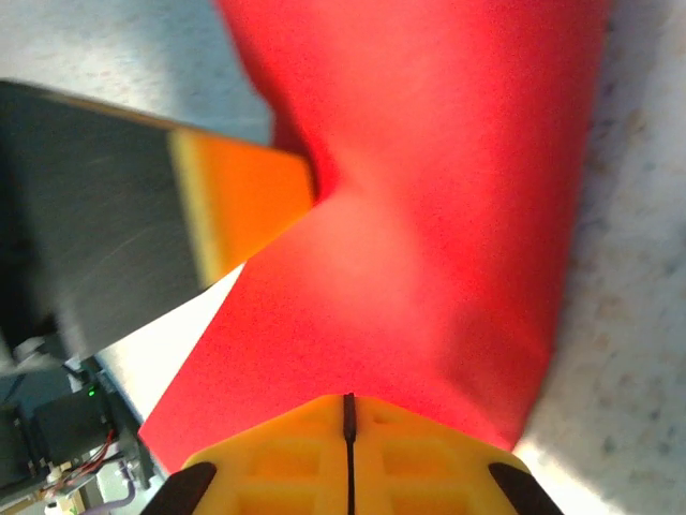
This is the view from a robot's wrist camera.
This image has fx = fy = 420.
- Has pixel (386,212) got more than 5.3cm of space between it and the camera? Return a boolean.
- True
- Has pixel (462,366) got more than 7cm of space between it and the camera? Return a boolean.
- True
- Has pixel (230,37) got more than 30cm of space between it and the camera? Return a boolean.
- False
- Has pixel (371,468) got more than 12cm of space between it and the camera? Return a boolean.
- False
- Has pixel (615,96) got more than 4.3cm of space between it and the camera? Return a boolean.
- True
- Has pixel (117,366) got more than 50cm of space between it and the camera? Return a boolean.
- False
